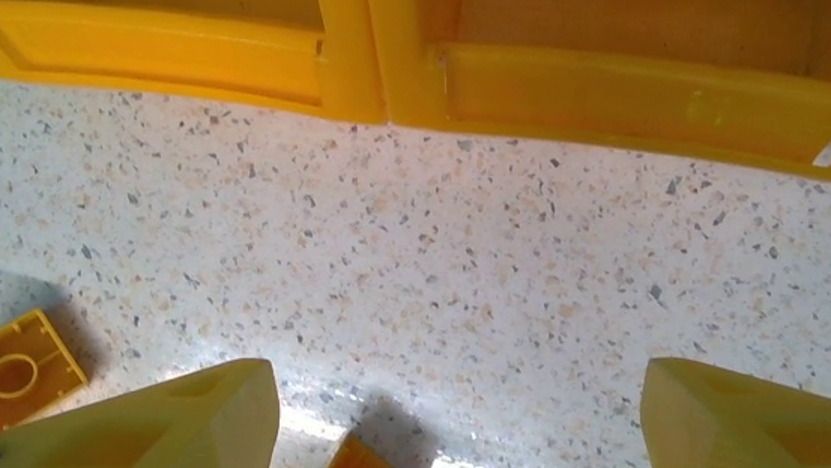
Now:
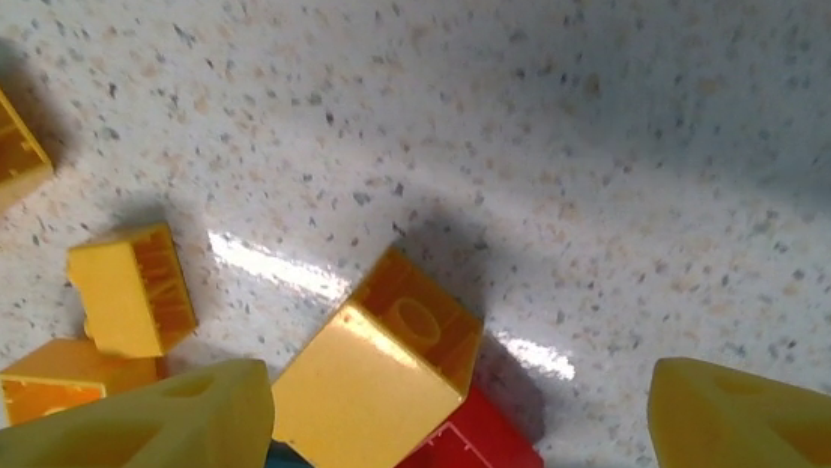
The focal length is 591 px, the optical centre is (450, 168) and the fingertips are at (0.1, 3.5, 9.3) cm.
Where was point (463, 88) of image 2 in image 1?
[396, 315]
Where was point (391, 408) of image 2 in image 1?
out of view
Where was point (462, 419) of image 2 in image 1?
out of view
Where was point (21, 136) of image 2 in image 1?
[66, 361]
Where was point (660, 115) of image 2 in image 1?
[537, 330]
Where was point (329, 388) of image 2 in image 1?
out of view
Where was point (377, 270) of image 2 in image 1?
[337, 460]
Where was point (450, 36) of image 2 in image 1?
[383, 279]
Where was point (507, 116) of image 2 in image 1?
[428, 334]
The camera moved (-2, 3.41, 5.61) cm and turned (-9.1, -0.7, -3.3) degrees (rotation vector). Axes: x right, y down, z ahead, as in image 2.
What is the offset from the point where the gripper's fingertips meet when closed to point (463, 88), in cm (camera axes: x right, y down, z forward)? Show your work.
In image 1: (396, 315)
Lens distortion: small
Corrected for the turn = (396, 315) rotated by (9.1, 0.7, 3.3) degrees = (399, 215)
Disparity in y = 215 - 88 = 127 px
Pixels from centre = 215 - 168 = 47 px
Depth = (focal length * move down - pixels from centre * move ahead) / disparity = (591 * 3.41 - 47 * 5.61) / 127 = (2015.31 - 263.67) / 127 = 1751.64 / 127 = 13.8 cm
Right of the camera = (x - centre x) * depth / focal length = (463 - 450) * 13.8 / 591 = 0.3 cm
Down from the camera = (y - centre y) * depth / focal length = (88 - 168) * 13.8 / 591 = -1.9 cm
Offset = (right, down, depth) - fingertips = (0.3, -1.9, 13.8) - (0.1, 3.5, 9.3) = (0.2, -5.4, 4.5) cm
Would closing now pinch that exact spot? no
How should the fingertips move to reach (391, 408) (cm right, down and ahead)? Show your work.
In image 1: out of view, so can't triangulate
Estimated depth ~ 12.2 cm
Right of the camera = (x - centre x) * depth / focal length = (391 - 450) * 12.2 / 591 = -1.2 cm
Down from the camera = (y - centre y) * depth / focal length = (408 - 168) * 12.2 / 591 = 5.0 cm
Offset = (right, down, depth) - fingertips = (-1.2, 5.0, 12.2) - (0.1, 3.5, 9.3) = (-1.3, 1.5, 2.9) cm
Would closing now pinch that exact spot? no
